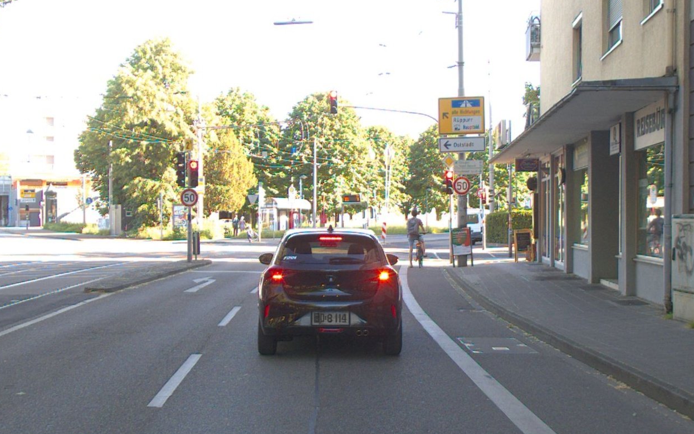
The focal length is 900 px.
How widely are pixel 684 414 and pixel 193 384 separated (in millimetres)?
4467

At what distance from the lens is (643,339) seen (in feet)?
35.5

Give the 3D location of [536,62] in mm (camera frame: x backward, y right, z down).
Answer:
(-29617, 6265, -4860)

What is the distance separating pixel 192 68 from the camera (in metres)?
72.7

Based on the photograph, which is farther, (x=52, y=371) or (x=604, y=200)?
(x=604, y=200)

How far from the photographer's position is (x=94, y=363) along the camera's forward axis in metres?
9.86

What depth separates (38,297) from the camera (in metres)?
17.9

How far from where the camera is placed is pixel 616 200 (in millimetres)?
19412

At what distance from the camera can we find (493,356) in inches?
419

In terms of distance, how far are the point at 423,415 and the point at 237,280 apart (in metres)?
16.9

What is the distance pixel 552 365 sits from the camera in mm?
10052

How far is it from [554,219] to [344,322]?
56.7 ft

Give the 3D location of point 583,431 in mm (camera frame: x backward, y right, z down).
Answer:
(-6774, 1795, 1552)

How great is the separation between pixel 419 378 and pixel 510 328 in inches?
185

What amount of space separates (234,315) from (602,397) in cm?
812

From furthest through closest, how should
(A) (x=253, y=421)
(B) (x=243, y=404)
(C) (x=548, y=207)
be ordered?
(C) (x=548, y=207), (B) (x=243, y=404), (A) (x=253, y=421)

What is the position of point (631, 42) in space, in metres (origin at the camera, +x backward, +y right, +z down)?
(-15.90, 5.06, -2.96)

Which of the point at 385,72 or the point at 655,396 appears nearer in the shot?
the point at 655,396

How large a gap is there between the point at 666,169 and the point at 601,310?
2387mm

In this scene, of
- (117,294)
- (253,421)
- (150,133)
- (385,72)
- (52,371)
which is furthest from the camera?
(150,133)

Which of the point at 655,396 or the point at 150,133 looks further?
the point at 150,133

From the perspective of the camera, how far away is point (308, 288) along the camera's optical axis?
9877 millimetres

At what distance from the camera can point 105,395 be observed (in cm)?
802
